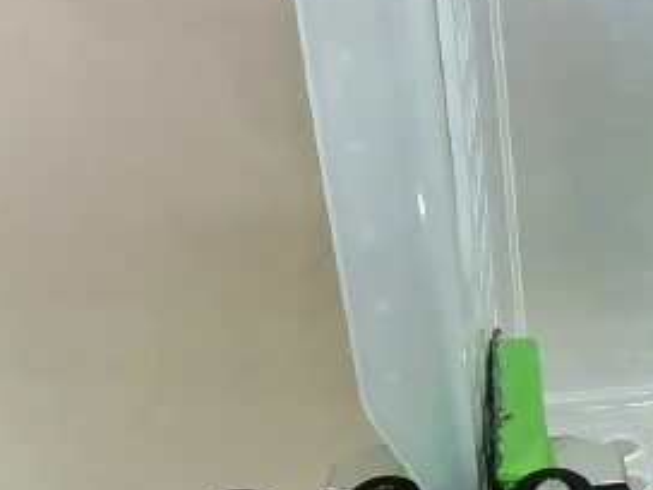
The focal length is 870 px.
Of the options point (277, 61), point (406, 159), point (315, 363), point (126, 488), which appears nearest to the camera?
point (406, 159)

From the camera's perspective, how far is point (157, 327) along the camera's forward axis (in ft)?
0.757

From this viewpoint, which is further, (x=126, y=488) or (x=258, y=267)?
(x=126, y=488)

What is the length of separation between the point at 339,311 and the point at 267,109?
0.053m

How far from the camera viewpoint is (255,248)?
21.2 cm

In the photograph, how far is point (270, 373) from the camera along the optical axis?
228mm

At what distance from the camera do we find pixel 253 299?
21.9 centimetres

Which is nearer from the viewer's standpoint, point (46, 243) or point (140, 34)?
point (140, 34)

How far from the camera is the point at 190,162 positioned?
0.206 m

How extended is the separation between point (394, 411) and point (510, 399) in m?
0.030

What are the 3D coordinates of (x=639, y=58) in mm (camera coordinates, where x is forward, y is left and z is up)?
(177, -68, 40)

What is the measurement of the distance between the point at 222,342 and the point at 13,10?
99 mm

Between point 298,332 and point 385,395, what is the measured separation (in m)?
0.122

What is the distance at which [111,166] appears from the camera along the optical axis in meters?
0.212

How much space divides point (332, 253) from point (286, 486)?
7.8 centimetres

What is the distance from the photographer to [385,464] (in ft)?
0.365

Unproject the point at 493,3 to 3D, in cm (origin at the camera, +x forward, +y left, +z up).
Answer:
(17.9, -3.5, 5.2)

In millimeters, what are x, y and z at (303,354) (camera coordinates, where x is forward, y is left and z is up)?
(223, 6, -28)

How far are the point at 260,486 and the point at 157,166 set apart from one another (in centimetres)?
9.9

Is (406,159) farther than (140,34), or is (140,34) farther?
(140,34)

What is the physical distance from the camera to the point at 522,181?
0.197 metres

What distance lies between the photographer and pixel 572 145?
0.623 feet

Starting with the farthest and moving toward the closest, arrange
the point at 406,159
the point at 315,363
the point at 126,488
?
1. the point at 126,488
2. the point at 315,363
3. the point at 406,159
